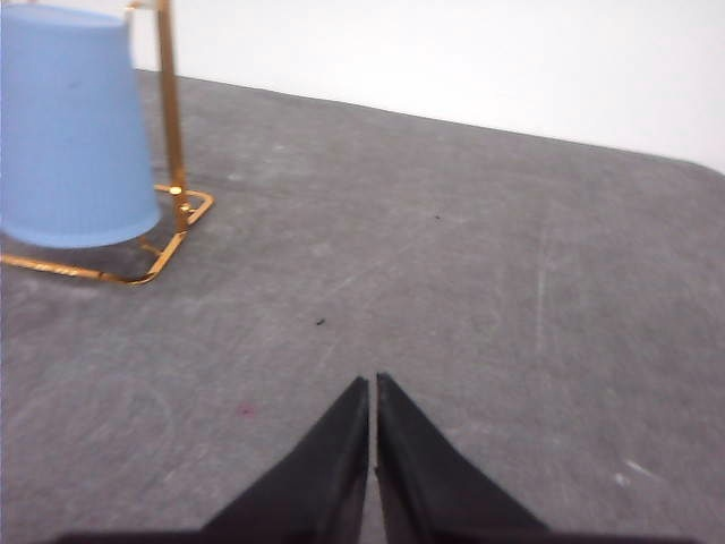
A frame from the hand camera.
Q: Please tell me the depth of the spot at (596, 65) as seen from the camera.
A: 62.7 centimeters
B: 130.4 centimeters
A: A: 62.7 centimeters
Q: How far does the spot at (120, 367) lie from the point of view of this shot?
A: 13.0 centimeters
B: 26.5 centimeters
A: B: 26.5 centimeters
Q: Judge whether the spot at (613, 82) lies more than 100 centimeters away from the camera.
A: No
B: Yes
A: A: No
